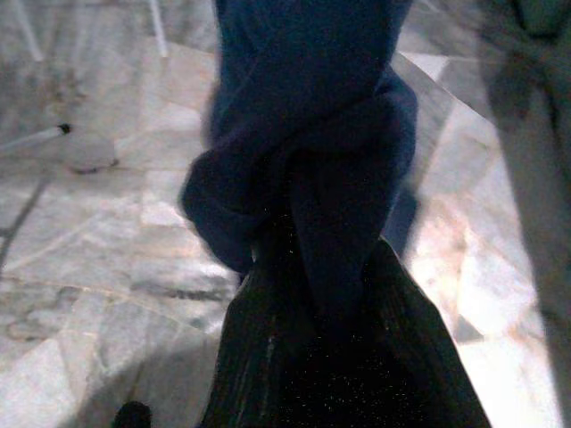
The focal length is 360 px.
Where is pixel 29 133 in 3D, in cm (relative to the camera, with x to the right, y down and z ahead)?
(-69.9, -21.2, 98.3)

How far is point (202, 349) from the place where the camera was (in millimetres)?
715

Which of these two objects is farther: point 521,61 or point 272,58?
point 521,61

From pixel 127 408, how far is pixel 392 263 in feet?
2.521

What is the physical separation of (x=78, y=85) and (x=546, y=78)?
1.223 metres

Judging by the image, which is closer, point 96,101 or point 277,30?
point 277,30

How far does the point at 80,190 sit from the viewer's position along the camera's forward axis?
0.894 m

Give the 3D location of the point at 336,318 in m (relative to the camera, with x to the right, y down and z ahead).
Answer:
(0.009, 0.019, 0.062)

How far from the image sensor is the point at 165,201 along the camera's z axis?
86.5 centimetres

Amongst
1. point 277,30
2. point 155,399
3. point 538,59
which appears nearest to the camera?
point 277,30

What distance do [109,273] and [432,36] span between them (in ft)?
3.412

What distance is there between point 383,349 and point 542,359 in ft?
2.696

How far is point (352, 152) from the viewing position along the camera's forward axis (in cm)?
6.5

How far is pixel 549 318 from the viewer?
2.335 feet

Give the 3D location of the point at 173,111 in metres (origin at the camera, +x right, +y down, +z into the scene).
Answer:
(-0.305, -0.271, 0.981)

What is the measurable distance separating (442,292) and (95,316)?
72.7cm

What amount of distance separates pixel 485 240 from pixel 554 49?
446 millimetres

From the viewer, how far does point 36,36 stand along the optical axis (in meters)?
1.156

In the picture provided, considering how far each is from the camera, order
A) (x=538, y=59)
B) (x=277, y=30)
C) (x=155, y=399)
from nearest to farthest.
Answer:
(x=277, y=30) < (x=155, y=399) < (x=538, y=59)

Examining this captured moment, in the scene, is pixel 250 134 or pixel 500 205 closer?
pixel 250 134

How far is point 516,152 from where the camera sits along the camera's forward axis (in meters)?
0.838

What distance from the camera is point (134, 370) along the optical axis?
2.322ft

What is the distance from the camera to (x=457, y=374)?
55mm
